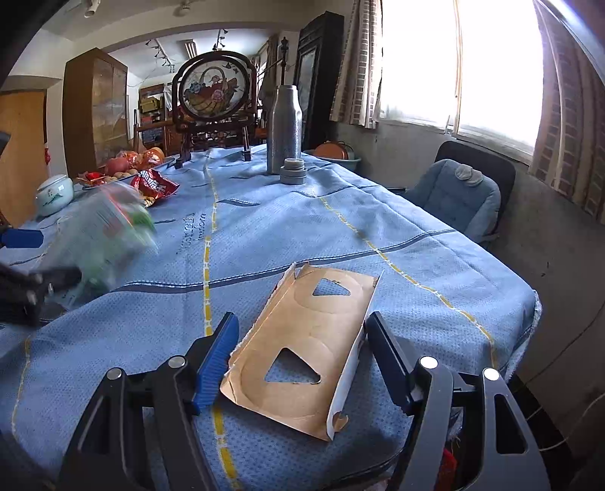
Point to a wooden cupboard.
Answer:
(96, 110)

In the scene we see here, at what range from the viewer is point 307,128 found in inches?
66.12

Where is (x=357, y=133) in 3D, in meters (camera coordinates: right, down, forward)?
(0.387, -0.890, 1.466)

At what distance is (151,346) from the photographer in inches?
4.19

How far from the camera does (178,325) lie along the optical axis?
126mm

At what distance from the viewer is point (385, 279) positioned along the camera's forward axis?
176mm

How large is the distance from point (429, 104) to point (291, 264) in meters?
1.221

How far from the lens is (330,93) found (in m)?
1.434

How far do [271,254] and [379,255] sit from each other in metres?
0.099

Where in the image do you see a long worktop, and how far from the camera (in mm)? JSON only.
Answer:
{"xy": [435, 242], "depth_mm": 221}

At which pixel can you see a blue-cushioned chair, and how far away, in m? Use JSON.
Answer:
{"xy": [458, 193], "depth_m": 0.753}

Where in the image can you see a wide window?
(458, 64)

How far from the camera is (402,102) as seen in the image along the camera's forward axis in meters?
1.023

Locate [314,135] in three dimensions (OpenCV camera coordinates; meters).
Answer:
(0.082, -0.957, 1.629)

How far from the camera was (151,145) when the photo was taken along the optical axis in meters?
3.108

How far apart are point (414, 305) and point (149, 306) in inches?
7.21

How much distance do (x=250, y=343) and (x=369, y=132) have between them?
1.586 meters

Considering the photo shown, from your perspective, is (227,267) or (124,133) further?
(124,133)

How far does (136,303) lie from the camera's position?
5.27 inches

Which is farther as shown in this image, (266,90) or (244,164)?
(266,90)

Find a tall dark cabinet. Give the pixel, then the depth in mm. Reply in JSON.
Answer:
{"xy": [318, 76], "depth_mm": 1364}

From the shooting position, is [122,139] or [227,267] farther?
[122,139]
